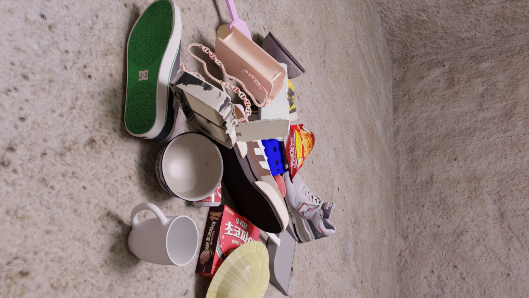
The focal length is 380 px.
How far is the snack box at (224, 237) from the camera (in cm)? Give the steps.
Edge pixels: (226, 205), (210, 278)
Actual size parallel to the image plane: about 15.4 cm
Apparent size = sqrt((226 - 210)^2 + (278 - 205)^2) = 75 px
Depth = focal length * actual size / apparent size = 380 * 15.4 / 75 = 78.0 cm
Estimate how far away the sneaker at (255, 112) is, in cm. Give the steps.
Edge pixels: (248, 118), (298, 118)
Actual size parallel to the image plane: about 12.6 cm
Apparent size = 298 - 248 = 50 px
Depth = focal length * actual size / apparent size = 380 * 12.6 / 50 = 95.8 cm
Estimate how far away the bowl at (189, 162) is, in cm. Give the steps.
Edge pixels: (190, 131), (190, 201)
Actual size parallel to the image plane: about 11.9 cm
Apparent size = 201 - 131 = 70 px
Depth = focal length * actual size / apparent size = 380 * 11.9 / 70 = 64.6 cm
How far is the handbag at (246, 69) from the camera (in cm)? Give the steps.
Edge pixels: (217, 37), (270, 105)
Actual size parallel to the image plane: about 17.4 cm
Apparent size = sqrt((270 - 217)^2 + (105 - 37)^2) = 86 px
Depth = focal length * actual size / apparent size = 380 * 17.4 / 86 = 76.9 cm
